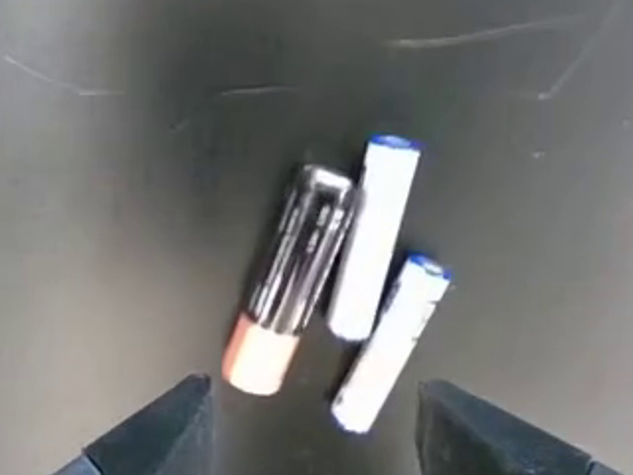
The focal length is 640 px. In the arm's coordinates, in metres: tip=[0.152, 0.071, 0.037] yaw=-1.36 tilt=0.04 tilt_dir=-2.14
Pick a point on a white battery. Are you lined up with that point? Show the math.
White battery: pixel (422, 284)
Spot straight below the gripper: (302, 335)
Gap right in the picture ≈ 0.025 m
Gap up in the picture ≈ 0.011 m
Picture right, in the arm's axes = (cos(yaw), sin(yaw)) = (cos(-1.36), sin(-1.36)) = (0.209, -0.978)
Picture up, in the arm's axes = (-sin(yaw), cos(yaw)) = (0.978, 0.209)
Move = gap right × picture right + gap up × picture up = 0.025 × (0.209, -0.978) + 0.011 × (0.978, 0.209) = (0.016, -0.022) m
Goal = tip + move = (0.152, 0.071) + (0.016, -0.022) = (0.168, 0.049) m
Length of the move = √(0.016² + (-0.022)²) = 0.027 m
Lined up (within 0.02 m)? 0.027 ≥ 0.02, so no
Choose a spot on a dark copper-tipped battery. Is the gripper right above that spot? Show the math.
Dark copper-tipped battery: pixel (321, 202)
Spot straight below the gripper: (302, 335)
Gap right in the picture ≈ 0.003 m
Gap up in the picture ≈ 0.028 m
Picture right, in the arm's axes = (cos(yaw), sin(yaw)) = (cos(-1.36), sin(-1.36)) = (0.209, -0.978)
Picture up, in the arm's axes = (-sin(yaw), cos(yaw)) = (0.978, 0.209)
Move = gap right × picture right + gap up × picture up = 0.003 × (0.209, -0.978) + 0.028 × (0.978, 0.209) = (0.028, 0.003) m
Goal = tip + move = (0.152, 0.071) + (0.028, 0.003) = (0.180, 0.074) m
Length of the move = √(0.028² + 0.003²) = 0.028 m
Lined up (within 0.02 m)? 0.028 ≥ 0.02, so no
